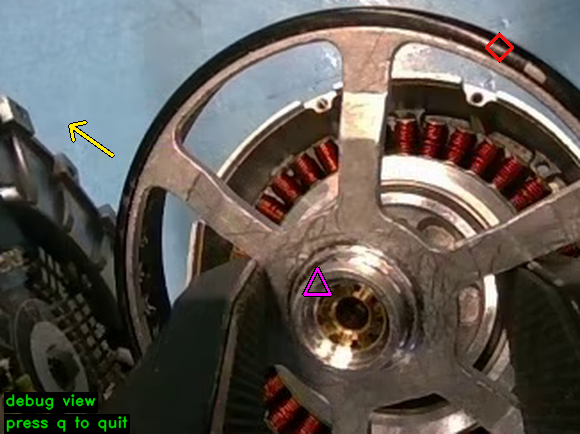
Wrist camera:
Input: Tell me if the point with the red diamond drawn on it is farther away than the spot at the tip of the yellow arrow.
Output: no
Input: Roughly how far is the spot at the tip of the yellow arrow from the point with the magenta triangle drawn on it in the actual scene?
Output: 0.139 m
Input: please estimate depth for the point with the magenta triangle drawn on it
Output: 0.095 m
